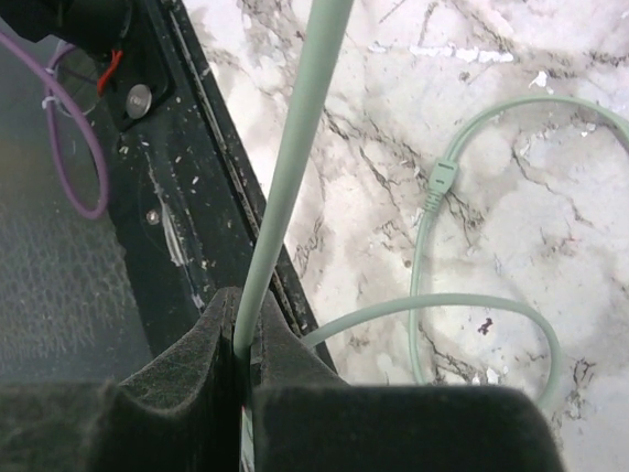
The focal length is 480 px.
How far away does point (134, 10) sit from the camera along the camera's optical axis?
403 mm

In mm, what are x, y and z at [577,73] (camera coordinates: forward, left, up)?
(253, -132, 82)

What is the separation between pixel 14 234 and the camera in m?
0.48

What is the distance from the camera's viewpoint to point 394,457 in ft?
0.10

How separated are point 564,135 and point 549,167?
0.02 m

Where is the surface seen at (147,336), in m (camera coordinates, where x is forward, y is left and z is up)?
(0.378, 0.137, -0.082)

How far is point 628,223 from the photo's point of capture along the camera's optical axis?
0.24 m

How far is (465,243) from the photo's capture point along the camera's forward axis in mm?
272

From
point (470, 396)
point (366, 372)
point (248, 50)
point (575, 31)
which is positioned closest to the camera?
point (470, 396)

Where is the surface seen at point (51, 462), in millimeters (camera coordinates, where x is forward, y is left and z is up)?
(29, 17, -15)

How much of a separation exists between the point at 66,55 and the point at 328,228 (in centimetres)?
34.6

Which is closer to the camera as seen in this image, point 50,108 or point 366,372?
point 366,372

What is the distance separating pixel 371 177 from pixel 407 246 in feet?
0.16

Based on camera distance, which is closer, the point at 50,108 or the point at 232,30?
the point at 232,30

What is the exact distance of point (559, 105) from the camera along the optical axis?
25.6 centimetres

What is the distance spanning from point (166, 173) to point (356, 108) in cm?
16.7

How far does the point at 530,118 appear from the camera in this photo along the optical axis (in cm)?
26.1

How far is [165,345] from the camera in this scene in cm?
36.8

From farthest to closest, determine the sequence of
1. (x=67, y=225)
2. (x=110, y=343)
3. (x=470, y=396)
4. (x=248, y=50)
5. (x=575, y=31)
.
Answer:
(x=67, y=225) > (x=110, y=343) > (x=248, y=50) > (x=575, y=31) > (x=470, y=396)

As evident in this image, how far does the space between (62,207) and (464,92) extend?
0.37 metres

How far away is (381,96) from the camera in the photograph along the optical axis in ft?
0.99

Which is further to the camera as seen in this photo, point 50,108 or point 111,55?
point 50,108
